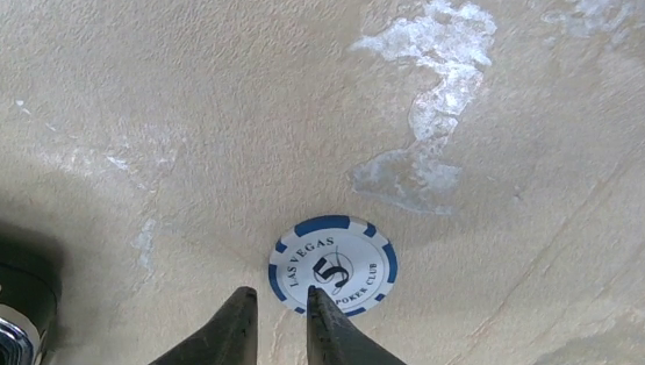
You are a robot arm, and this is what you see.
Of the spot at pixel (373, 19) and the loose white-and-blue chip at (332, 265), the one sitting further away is the loose white-and-blue chip at (332, 265).
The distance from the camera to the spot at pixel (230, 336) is 9.7 centimetres.
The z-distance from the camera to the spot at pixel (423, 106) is 13.3 centimetres.
